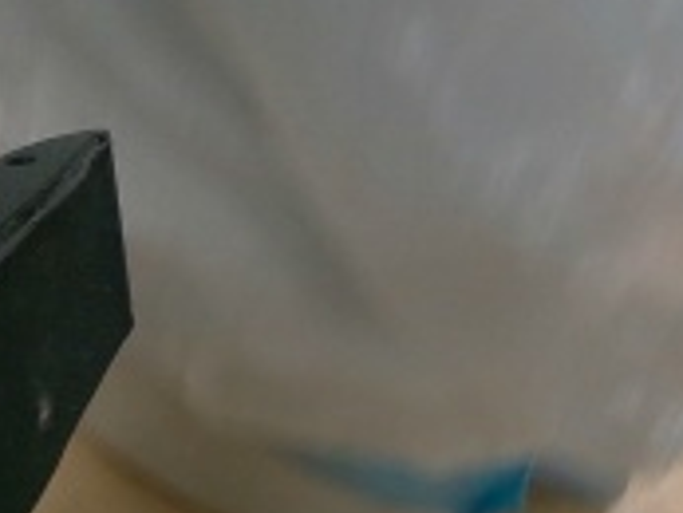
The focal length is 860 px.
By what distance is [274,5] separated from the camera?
0.107 m

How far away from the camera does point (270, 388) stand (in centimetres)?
15.8

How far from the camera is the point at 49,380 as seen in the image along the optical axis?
8.7 cm

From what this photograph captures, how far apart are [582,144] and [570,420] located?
5.1 centimetres

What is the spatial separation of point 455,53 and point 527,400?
0.206ft

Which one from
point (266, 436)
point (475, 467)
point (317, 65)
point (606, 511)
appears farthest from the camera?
point (606, 511)

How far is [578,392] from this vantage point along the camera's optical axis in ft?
0.457

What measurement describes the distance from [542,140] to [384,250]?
0.103 ft

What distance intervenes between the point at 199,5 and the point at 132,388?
14.3 centimetres

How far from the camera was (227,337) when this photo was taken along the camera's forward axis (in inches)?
5.85

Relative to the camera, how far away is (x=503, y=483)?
0.223 metres

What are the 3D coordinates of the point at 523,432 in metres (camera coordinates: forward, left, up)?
(0.150, -0.032, -0.031)

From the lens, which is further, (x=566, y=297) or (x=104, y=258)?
(x=566, y=297)

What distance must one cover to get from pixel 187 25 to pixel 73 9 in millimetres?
19

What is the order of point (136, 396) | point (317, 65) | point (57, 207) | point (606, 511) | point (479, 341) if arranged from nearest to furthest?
1. point (57, 207)
2. point (317, 65)
3. point (479, 341)
4. point (136, 396)
5. point (606, 511)

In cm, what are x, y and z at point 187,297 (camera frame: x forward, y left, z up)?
(14.8, 2.6, -0.7)

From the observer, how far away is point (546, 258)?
12.2 cm

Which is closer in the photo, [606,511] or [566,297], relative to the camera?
[566,297]

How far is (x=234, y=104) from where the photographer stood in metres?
0.133

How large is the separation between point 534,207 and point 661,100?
2.3cm

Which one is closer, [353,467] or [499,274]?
[499,274]

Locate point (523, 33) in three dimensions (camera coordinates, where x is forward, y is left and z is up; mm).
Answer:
(103, -23, 28)

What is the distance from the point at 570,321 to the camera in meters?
0.130
